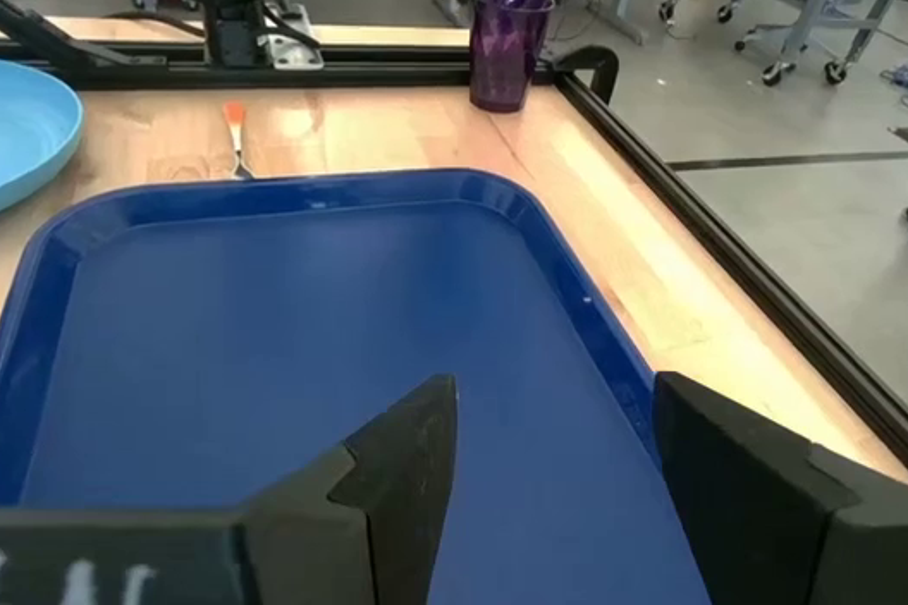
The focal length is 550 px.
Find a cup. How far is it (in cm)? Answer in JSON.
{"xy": [499, 90], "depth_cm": 59.1}
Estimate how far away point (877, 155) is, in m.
2.713
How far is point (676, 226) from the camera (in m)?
0.501
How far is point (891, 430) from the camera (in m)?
0.354
